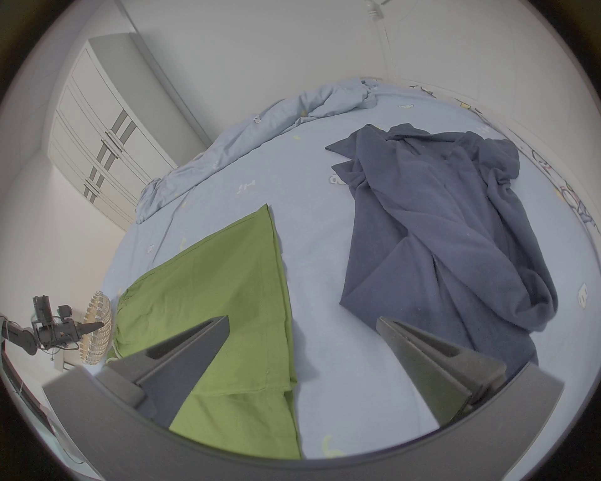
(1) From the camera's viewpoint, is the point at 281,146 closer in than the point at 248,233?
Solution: No.
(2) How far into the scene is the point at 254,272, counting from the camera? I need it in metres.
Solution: Roughly 0.196 meters.
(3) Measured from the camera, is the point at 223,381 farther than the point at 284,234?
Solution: No.
